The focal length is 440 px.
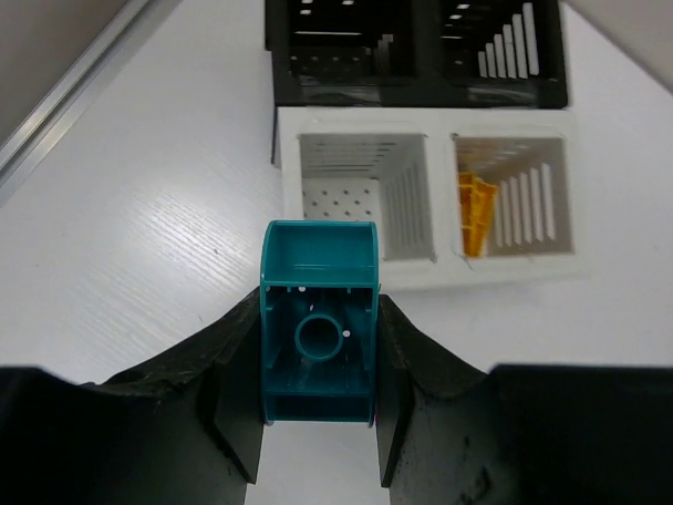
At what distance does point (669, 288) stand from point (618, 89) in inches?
8.10

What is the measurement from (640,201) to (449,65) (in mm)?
238

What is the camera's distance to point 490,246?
0.363 m

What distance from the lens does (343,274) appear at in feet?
0.426

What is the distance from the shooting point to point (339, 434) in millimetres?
363

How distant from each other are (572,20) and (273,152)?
337 millimetres

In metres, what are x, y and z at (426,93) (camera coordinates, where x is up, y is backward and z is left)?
(0.094, -0.257, -0.054)

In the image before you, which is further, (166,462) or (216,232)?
(216,232)

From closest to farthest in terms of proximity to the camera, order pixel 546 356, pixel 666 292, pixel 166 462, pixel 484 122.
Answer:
pixel 166 462 → pixel 484 122 → pixel 546 356 → pixel 666 292

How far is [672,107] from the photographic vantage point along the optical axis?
44.0 centimetres

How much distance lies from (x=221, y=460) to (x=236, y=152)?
0.313 metres

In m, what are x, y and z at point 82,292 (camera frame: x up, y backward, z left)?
(-0.031, -0.338, 0.198)

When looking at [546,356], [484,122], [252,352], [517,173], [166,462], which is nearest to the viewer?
[166,462]

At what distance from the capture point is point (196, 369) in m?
0.080

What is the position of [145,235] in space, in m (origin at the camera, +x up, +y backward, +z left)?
(0.014, -0.349, 0.153)

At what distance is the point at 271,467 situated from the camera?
0.352 m

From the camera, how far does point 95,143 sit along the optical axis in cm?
34.7

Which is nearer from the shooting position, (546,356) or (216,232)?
(216,232)

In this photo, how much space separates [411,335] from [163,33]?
14.45 inches

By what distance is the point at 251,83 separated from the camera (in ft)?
1.215

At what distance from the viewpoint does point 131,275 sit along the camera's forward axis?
0.345 metres

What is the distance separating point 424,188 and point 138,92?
0.253m

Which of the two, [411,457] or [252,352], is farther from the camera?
[252,352]
